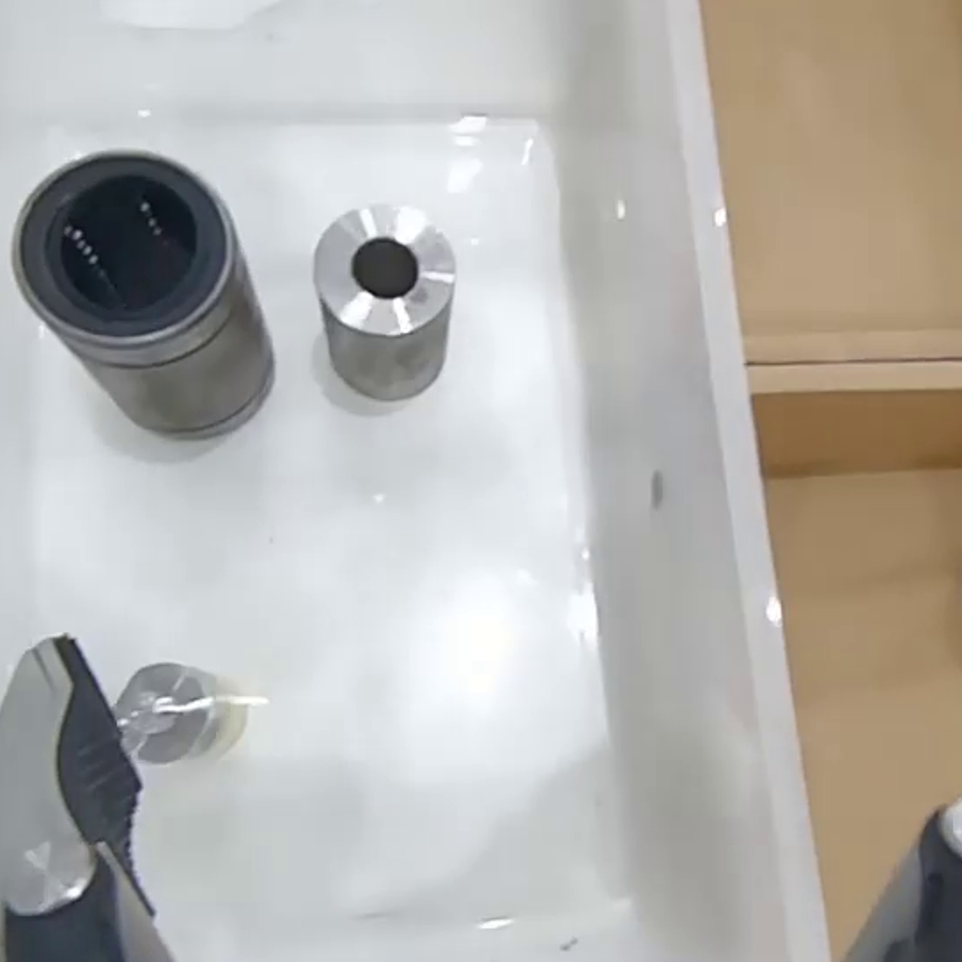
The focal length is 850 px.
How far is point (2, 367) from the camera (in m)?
0.255
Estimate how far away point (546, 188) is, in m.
0.294
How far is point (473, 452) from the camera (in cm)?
27.8
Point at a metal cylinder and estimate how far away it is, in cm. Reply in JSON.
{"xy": [131, 264], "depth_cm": 23.0}
